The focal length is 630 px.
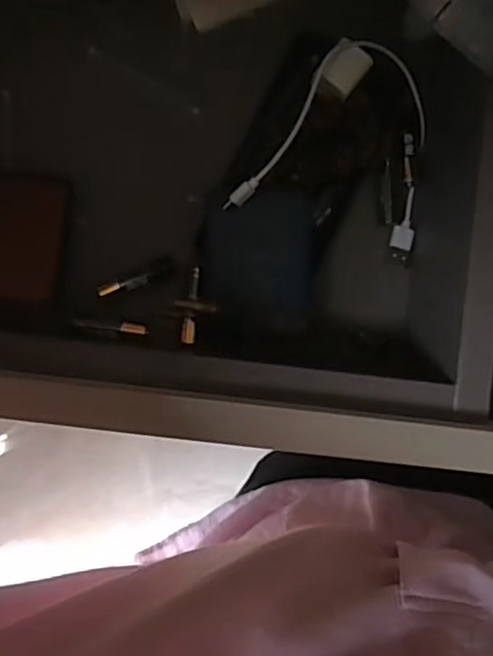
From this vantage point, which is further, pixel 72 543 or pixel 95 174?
pixel 72 543

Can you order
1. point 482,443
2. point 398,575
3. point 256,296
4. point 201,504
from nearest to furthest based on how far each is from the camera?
1. point 398,575
2. point 482,443
3. point 256,296
4. point 201,504

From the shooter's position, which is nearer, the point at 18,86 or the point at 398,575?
the point at 398,575

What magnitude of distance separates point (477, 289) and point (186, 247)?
6.85 inches

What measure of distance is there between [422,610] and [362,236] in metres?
0.227

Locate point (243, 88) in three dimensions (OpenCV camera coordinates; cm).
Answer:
(-0.2, -15.2, 39.8)

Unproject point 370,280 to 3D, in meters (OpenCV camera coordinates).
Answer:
(0.077, -0.029, 0.392)

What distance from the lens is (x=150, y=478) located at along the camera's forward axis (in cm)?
58.6

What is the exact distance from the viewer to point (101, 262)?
39.0 cm

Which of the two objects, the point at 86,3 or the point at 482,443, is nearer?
the point at 482,443

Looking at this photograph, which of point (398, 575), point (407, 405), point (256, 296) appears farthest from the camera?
point (256, 296)

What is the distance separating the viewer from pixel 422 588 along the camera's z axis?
24.2cm

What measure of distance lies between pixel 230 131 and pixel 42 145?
0.118 meters

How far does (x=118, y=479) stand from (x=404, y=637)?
0.409 meters

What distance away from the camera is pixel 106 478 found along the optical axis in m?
0.590

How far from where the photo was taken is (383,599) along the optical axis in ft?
0.773

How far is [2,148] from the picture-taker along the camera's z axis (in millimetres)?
394

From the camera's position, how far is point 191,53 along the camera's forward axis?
15.81 inches

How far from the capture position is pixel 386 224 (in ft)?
1.295

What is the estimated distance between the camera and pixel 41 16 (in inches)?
15.54

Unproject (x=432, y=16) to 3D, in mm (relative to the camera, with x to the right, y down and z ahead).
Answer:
(89, -149, 297)

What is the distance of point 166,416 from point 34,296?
0.132m

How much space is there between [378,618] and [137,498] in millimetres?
392
